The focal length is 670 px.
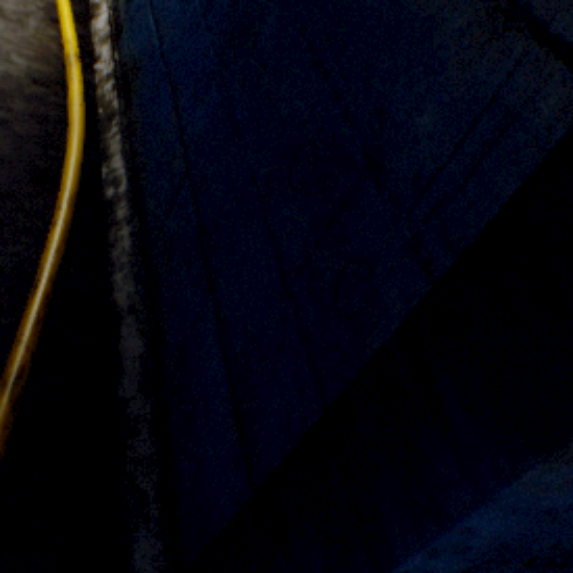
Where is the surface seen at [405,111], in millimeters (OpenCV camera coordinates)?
(196, -302, 1211)

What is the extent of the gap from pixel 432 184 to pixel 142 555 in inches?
50.0

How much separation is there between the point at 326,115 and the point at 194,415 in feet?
2.81

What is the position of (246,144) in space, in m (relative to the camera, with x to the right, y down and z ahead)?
(-0.12, -0.38, 1.80)

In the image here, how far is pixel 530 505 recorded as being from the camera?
0.52 metres

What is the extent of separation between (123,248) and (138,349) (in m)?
0.53

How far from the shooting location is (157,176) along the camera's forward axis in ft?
8.23

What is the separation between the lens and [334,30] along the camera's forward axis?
1488 millimetres

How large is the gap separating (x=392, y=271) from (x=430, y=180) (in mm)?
159

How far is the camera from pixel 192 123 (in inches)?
88.0

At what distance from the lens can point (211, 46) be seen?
220cm

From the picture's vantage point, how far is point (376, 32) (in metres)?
1.34

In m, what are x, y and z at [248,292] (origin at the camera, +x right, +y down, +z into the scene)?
(-0.10, 0.02, 1.63)

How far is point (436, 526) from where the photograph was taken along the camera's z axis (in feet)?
1.77

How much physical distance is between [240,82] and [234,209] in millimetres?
392

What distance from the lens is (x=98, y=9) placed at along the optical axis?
4073 mm

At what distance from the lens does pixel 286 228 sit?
152cm

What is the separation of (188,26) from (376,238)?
1622 mm
